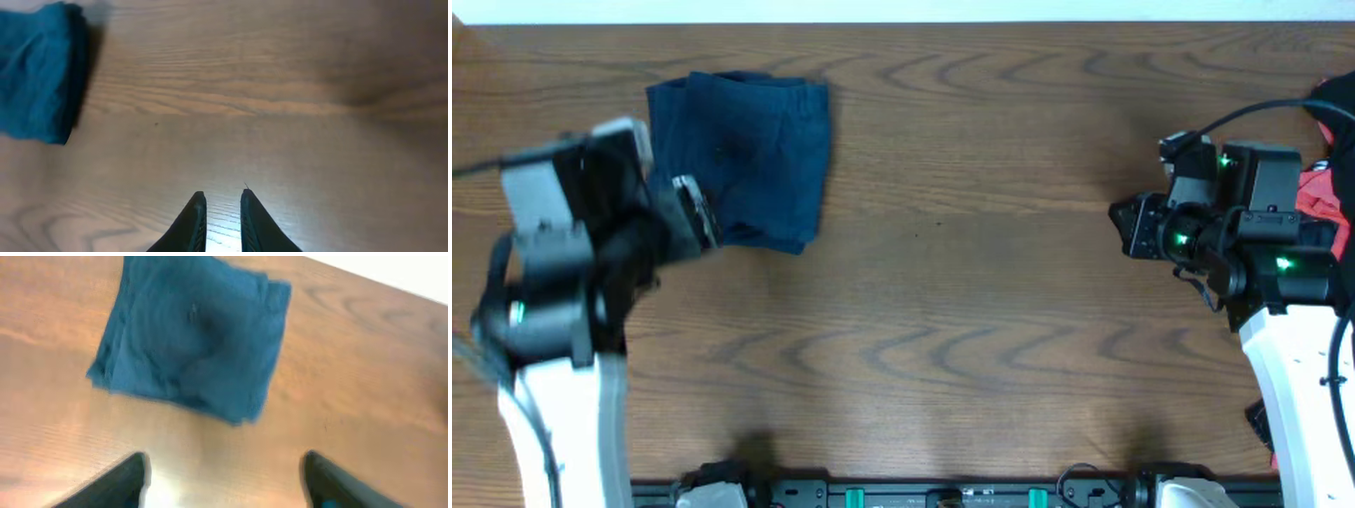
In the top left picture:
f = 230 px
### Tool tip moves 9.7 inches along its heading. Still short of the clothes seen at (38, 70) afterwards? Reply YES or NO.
YES

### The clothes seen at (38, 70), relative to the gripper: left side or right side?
left

